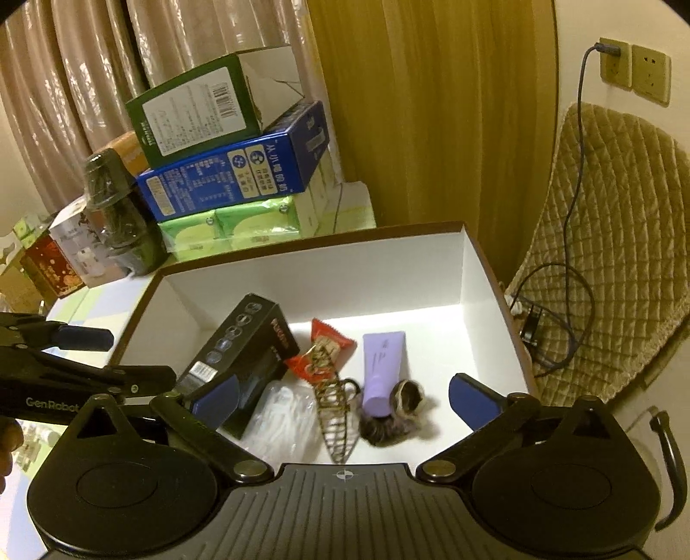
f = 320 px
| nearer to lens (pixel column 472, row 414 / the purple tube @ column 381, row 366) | pixel column 472, row 414 |
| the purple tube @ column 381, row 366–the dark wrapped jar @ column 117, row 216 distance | 20.4 inches |
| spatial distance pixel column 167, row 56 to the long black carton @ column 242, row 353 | 60.2 inches |
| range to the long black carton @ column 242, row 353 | 11.0 inches |
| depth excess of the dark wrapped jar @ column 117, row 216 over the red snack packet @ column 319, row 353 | 5.6 inches |
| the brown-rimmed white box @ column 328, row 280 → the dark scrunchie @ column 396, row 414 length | 6.2 inches |
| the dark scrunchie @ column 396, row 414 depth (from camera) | 9.6 inches |
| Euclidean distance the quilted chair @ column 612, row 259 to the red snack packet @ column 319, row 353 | 19.8 inches |
